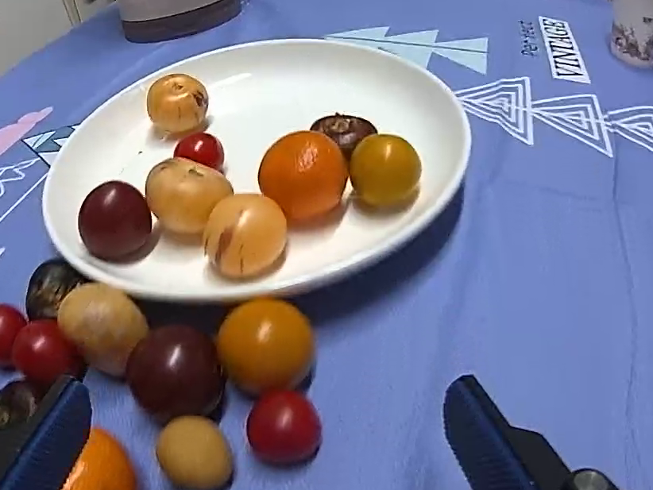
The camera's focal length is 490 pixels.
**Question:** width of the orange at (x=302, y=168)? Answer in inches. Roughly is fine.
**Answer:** About 2 inches.

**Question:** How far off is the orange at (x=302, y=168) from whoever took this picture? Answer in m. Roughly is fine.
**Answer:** Depth: 0.23 meters.

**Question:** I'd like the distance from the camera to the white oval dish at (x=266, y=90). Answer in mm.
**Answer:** Roughly 361 millimeters from the viewpoint.

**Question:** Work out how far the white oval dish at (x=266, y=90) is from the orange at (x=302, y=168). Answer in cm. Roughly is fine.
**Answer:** Somewhere around 16 centimeters.

